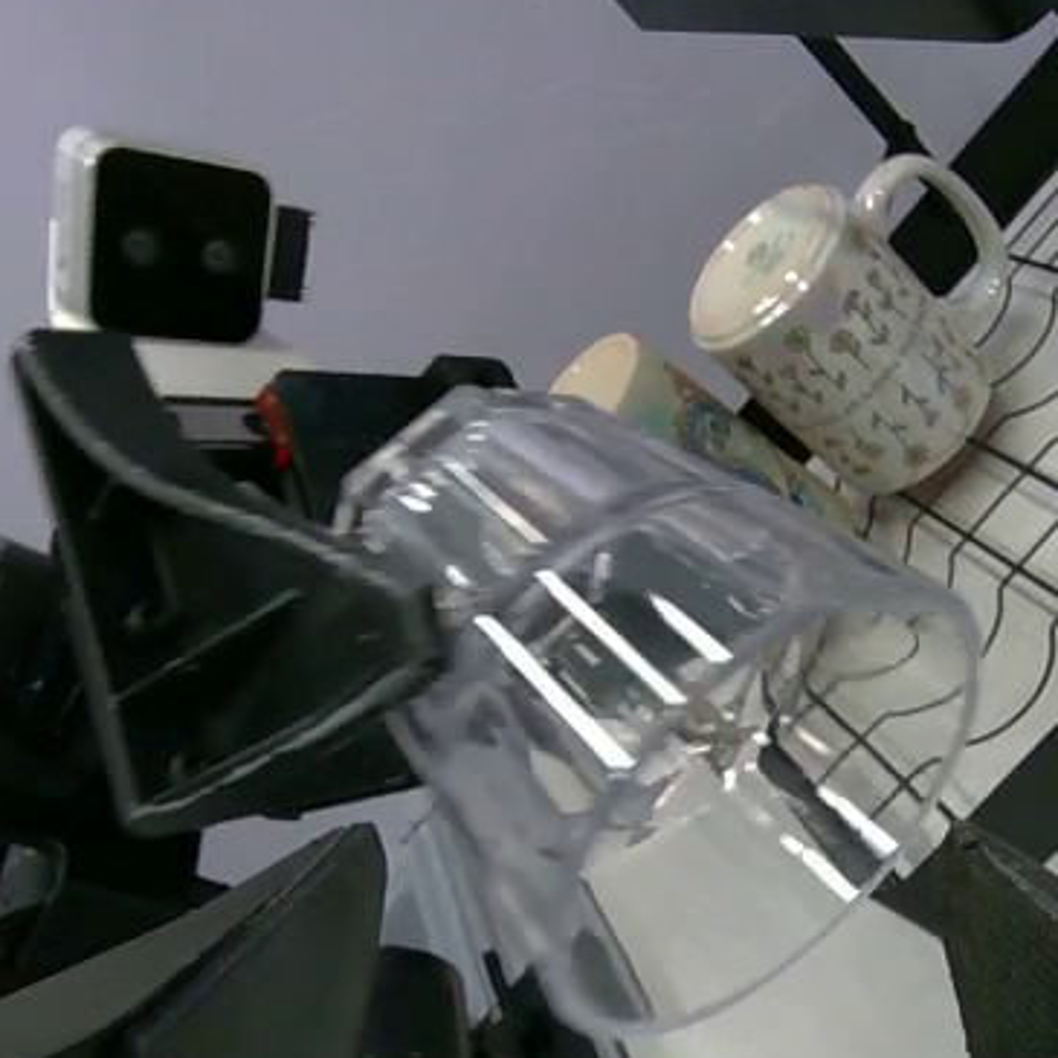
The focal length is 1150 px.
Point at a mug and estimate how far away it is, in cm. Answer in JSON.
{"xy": [810, 305], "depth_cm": 45.8}
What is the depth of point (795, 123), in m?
0.604
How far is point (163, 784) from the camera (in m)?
0.200
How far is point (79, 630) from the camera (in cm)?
20.5
